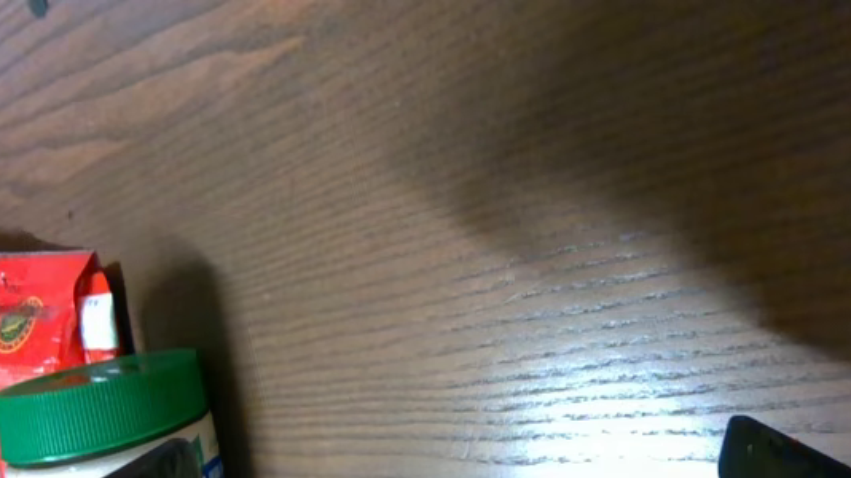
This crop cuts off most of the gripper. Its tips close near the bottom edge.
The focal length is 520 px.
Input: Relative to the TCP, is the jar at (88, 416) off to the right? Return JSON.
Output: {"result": false}
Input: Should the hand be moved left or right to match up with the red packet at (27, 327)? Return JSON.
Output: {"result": "left"}
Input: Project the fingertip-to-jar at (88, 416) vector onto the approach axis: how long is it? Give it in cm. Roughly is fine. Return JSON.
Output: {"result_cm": 6}
